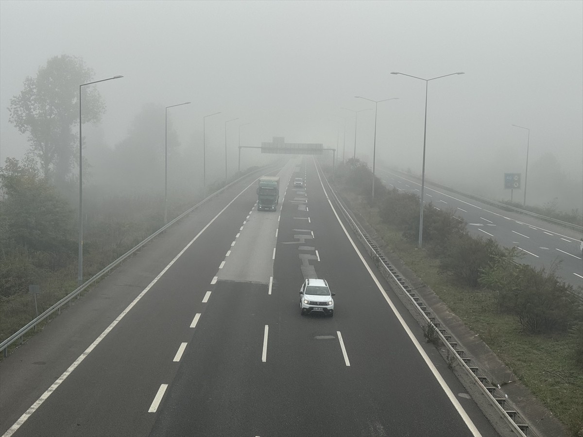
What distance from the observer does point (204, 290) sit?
26016mm

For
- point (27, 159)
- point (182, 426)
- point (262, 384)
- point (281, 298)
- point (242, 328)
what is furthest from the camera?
point (27, 159)

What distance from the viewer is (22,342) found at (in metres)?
18.6

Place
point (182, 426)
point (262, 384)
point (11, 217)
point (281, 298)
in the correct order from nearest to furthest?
point (182, 426), point (262, 384), point (281, 298), point (11, 217)

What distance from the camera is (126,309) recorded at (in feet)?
74.4

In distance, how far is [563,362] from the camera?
16656 millimetres

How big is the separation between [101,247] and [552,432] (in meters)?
31.7

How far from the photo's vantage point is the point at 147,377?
15.8m

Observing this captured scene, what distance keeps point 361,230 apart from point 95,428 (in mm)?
32355

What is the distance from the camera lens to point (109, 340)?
18938 millimetres

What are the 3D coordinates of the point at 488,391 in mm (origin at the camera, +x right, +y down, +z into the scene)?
(5630, 4924, 15297)

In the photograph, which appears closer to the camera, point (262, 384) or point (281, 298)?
point (262, 384)

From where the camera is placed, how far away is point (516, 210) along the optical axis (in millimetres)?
61188

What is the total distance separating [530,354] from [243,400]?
9.67m

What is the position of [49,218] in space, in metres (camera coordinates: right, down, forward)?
(-16.47, -0.02, 36.56)

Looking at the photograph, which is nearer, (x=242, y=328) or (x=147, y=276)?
(x=242, y=328)

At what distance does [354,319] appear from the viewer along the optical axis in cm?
2219

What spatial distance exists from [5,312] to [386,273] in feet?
61.4

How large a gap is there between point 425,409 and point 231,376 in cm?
569

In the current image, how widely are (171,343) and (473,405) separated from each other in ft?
33.0

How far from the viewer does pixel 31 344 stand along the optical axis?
18.4 meters

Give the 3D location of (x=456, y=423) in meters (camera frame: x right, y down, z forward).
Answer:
(4.16, 5.16, 13.50)

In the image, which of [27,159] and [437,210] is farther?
[27,159]
